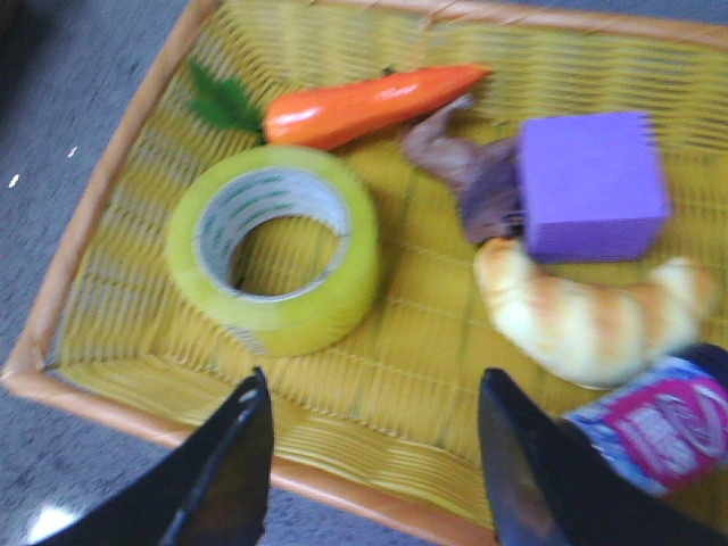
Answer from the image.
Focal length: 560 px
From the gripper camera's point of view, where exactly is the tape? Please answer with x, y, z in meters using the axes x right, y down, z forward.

(-0.061, -0.044, 0.321)

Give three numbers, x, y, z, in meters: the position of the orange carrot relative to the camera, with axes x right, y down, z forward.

(-0.028, -0.088, 0.344)

